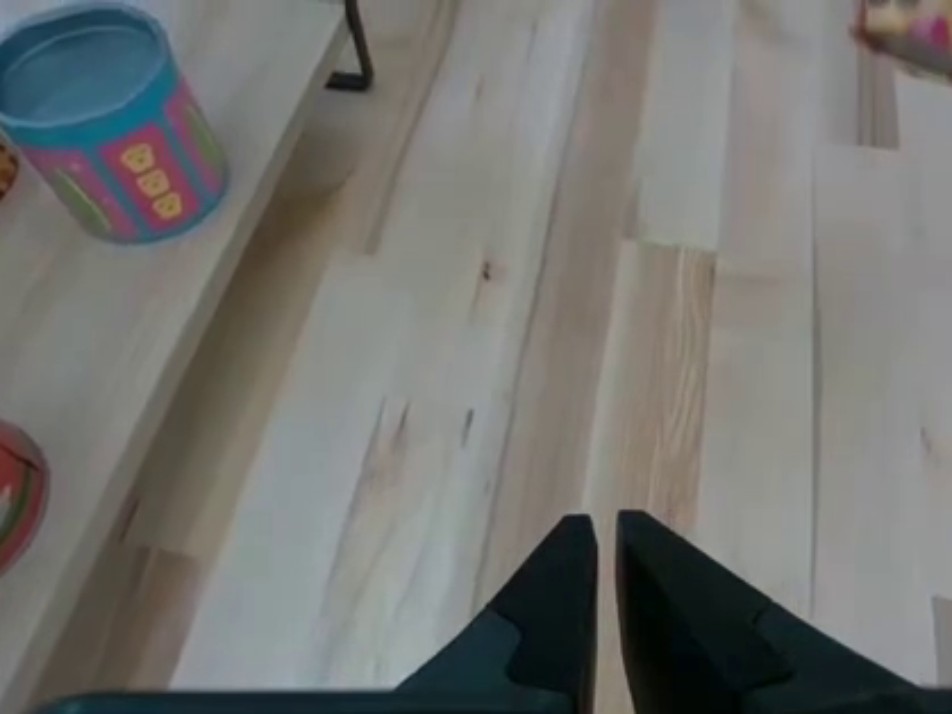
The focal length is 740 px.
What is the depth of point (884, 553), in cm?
27.5
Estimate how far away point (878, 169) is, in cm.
36.3
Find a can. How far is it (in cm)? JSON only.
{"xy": [85, 94], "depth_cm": 26.2}
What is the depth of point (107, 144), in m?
0.258
